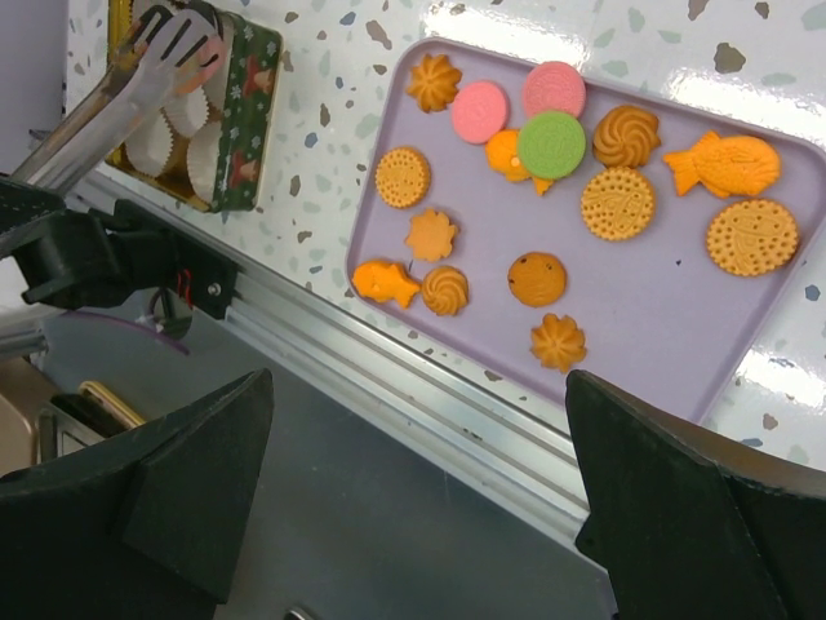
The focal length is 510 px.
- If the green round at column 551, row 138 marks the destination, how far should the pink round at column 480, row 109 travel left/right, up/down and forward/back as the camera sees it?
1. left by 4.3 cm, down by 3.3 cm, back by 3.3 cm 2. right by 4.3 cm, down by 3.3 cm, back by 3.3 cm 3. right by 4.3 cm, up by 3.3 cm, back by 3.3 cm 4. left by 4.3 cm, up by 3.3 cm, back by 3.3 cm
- 2
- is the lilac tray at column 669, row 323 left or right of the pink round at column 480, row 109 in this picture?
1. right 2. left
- 1
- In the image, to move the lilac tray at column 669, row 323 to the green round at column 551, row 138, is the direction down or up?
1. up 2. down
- 1
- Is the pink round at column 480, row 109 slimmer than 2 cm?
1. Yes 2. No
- 2
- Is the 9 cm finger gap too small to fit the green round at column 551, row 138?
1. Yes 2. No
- 2
